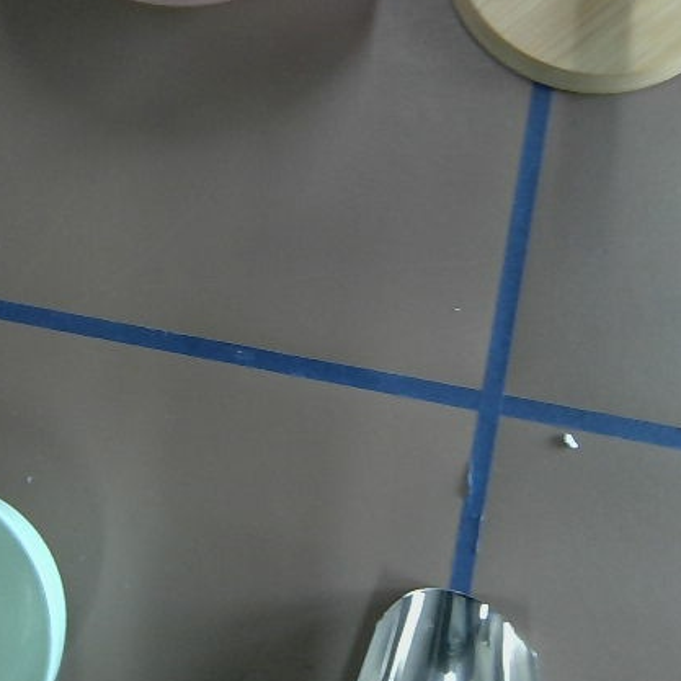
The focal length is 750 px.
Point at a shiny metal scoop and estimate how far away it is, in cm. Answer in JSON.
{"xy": [443, 649], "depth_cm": 33.6}
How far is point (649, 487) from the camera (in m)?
0.35
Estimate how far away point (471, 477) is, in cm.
35.7
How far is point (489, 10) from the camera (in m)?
0.36
